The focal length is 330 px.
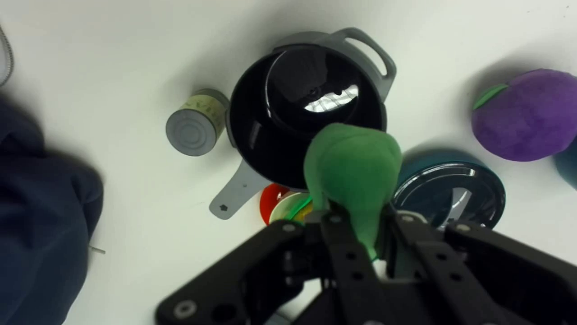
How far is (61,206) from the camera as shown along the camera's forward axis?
344 millimetres

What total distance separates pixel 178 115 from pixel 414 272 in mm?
226

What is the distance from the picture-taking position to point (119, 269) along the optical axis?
0.45m

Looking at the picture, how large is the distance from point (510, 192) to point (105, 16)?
0.44m

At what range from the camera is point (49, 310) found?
1.350 feet

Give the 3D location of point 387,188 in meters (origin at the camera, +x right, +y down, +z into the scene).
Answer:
(0.044, 0.011, 0.148)

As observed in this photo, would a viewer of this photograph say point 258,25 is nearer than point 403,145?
Yes

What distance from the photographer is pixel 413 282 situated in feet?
0.32

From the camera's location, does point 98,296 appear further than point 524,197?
Yes

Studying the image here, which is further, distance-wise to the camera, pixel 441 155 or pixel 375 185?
pixel 441 155

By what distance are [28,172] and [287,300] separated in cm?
33.9

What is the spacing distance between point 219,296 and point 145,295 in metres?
0.46

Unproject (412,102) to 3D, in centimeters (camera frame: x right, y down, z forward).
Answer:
(11.8, -5.9, 31.8)

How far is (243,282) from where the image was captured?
93 millimetres

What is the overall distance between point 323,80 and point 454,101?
127mm

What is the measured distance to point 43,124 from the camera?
1.162 feet

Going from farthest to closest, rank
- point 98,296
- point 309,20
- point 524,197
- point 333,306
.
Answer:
point 98,296 > point 524,197 > point 309,20 > point 333,306

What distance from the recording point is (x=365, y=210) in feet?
0.47

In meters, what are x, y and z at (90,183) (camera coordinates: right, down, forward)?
(-0.220, 0.022, 0.366)

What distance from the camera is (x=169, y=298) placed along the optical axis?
88mm

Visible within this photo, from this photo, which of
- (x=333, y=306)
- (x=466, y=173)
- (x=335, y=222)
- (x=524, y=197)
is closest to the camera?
(x=333, y=306)

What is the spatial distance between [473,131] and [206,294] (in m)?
0.29

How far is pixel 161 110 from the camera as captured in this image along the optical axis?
33.8cm
